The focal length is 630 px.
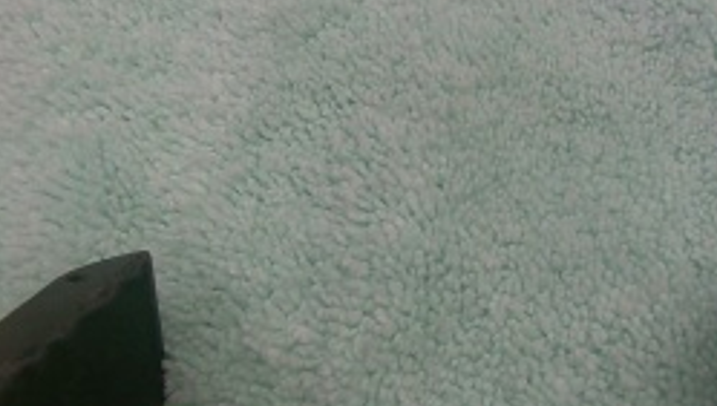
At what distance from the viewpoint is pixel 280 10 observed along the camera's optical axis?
11.7 centimetres

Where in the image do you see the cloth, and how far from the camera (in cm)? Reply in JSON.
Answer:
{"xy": [485, 185], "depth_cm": 9.8}

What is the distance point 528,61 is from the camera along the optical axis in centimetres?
10.8

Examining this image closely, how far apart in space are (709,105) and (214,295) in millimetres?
86

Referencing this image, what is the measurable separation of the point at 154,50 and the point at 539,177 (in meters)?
0.070

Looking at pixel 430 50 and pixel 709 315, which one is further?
pixel 430 50

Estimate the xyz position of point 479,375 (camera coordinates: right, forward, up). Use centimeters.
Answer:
(1.7, 8.6, -2.4)

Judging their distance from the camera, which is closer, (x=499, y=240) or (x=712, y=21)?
(x=499, y=240)

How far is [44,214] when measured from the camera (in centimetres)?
10.0

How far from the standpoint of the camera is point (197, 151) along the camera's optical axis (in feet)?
0.340

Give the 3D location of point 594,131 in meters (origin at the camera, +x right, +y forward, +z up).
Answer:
(0.039, 0.101, 0.012)

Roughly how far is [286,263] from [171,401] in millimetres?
25

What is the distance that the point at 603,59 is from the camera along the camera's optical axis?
108mm

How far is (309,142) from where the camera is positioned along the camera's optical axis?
10.2 cm

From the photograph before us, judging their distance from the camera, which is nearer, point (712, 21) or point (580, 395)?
point (580, 395)

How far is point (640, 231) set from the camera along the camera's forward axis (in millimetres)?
94

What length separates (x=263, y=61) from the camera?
111 millimetres

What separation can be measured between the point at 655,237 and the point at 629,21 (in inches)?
1.67
